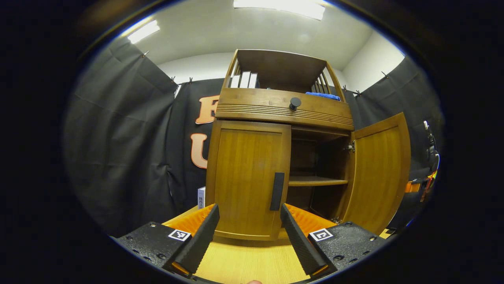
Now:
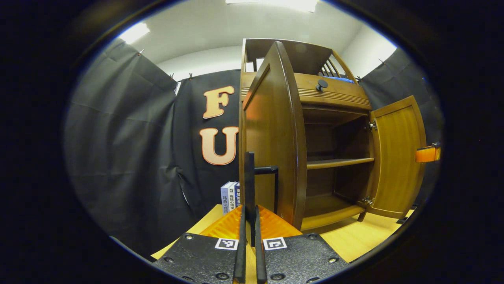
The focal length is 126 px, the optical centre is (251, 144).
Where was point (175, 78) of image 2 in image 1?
[176, 81]
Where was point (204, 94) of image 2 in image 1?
[200, 100]
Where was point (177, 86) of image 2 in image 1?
[177, 89]
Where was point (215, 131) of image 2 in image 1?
[204, 136]
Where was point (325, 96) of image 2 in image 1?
[297, 115]
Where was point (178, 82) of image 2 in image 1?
[178, 85]
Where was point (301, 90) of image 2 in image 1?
[272, 109]
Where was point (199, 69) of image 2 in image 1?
[200, 73]
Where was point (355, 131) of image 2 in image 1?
[335, 151]
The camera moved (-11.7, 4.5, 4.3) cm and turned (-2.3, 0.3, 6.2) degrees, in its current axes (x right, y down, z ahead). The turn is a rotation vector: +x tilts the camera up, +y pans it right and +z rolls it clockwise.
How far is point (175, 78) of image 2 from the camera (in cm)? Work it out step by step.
Match in image 1: (176, 81)
Lens distortion: too large to triangulate
Depth ≈ 106.9 cm
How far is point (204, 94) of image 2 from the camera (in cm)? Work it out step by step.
Match in image 1: (200, 100)
Lens distortion: too large to triangulate
Depth ≈ 95.9 cm
